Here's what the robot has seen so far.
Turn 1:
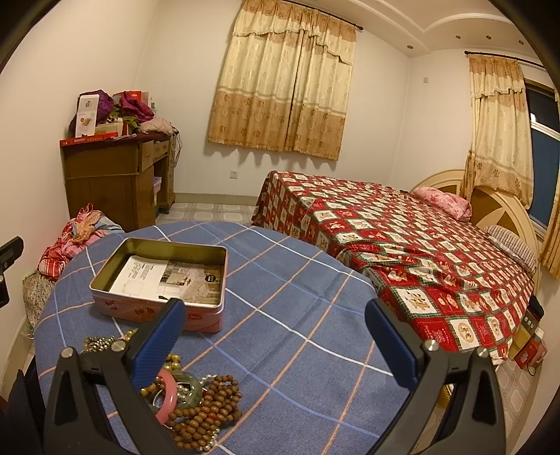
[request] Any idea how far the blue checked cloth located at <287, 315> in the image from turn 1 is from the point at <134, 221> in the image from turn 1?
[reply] 121.4 centimeters
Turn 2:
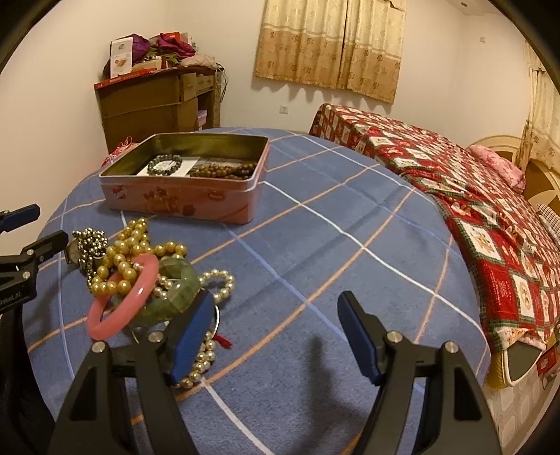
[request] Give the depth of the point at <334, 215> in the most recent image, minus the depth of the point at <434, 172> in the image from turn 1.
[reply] -169.3 centimeters
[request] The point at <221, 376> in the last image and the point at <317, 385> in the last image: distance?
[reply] 6.0 centimeters
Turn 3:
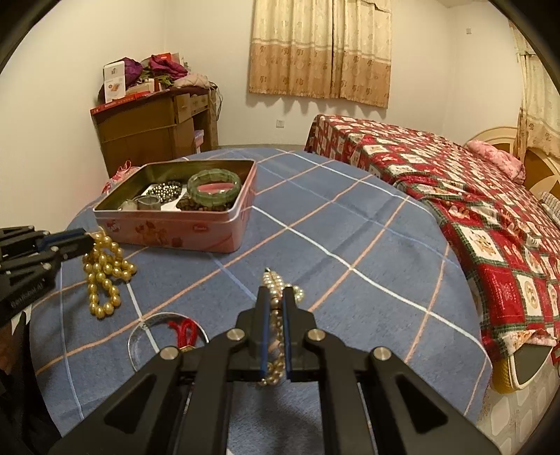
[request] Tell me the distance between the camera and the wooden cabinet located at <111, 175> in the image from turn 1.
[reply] 95.0 centimeters
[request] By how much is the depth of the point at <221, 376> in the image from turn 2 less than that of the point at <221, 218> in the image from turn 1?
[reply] 196.1 centimeters
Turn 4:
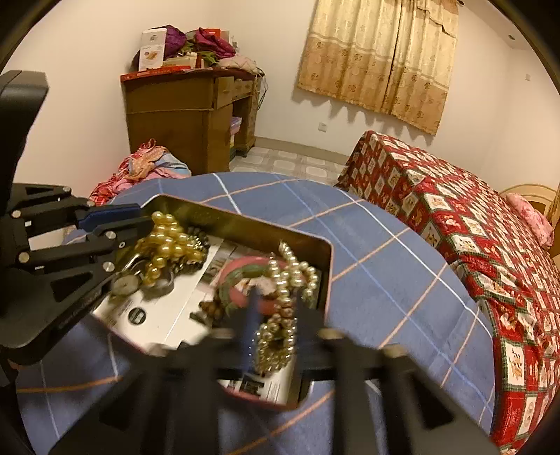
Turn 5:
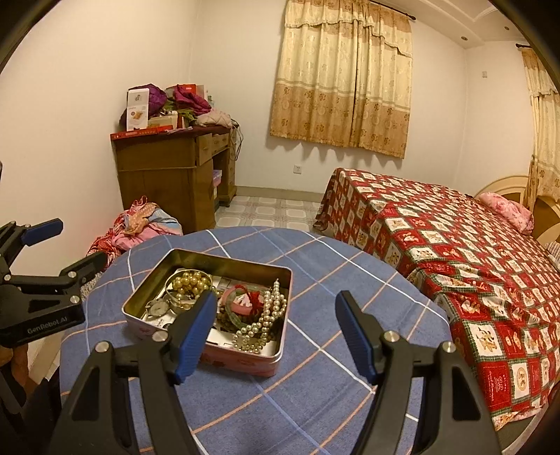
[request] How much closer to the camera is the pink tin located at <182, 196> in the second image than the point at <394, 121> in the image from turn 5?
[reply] 159.0 centimeters
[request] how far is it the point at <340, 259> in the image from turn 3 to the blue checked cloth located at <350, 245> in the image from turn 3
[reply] 2.7 centimeters
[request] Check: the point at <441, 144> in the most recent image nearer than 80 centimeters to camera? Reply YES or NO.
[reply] NO
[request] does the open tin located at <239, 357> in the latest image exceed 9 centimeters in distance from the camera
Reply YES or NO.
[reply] YES
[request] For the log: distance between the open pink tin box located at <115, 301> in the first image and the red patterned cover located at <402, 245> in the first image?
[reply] 72.7 centimeters
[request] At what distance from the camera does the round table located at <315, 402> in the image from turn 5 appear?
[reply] 18.1 centimeters
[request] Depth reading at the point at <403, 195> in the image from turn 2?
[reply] 28.2 centimeters
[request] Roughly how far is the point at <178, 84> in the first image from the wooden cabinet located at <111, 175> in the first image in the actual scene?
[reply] 141.9 centimeters
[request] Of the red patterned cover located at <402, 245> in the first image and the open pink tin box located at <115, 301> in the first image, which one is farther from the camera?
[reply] The red patterned cover
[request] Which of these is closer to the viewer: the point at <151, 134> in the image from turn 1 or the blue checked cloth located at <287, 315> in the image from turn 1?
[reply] The blue checked cloth located at <287, 315> in the image from turn 1
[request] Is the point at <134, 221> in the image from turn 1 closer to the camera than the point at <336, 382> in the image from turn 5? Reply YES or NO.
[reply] NO
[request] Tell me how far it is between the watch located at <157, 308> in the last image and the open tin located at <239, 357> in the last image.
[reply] 13.9 centimeters
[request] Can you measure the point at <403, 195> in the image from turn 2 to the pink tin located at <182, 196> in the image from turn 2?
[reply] 30.4 centimeters
